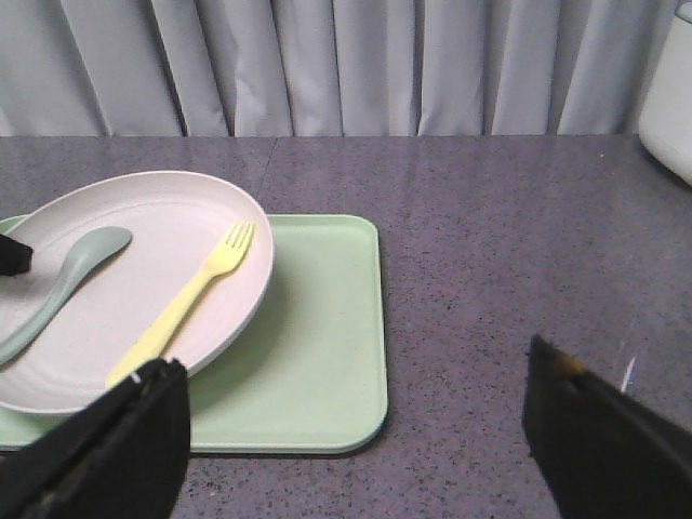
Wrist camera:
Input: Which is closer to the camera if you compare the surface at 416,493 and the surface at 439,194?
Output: The surface at 416,493.
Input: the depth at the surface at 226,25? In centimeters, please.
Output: 68.2 cm.
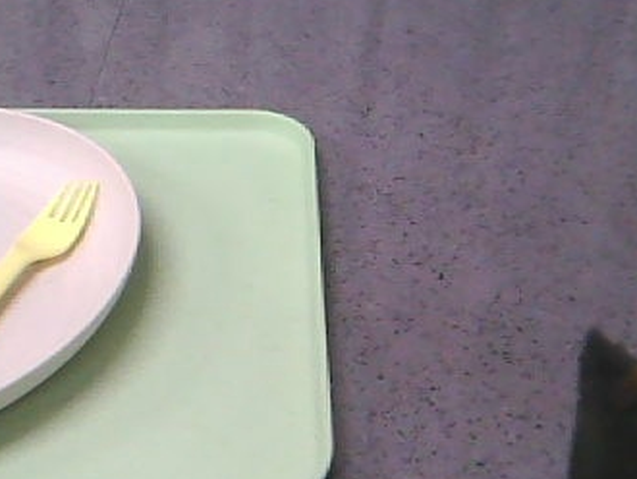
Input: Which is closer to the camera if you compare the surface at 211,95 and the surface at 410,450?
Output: The surface at 410,450.
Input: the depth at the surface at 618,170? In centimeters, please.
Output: 50.9 cm.
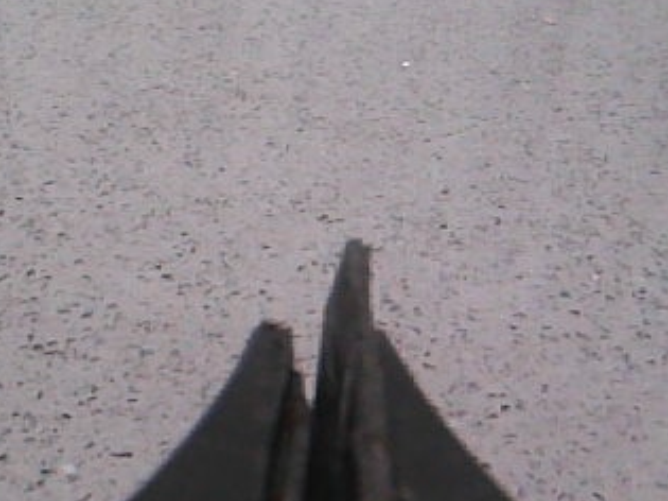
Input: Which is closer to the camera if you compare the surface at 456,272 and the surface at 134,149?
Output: The surface at 456,272.
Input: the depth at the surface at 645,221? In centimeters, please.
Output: 29.8 cm.
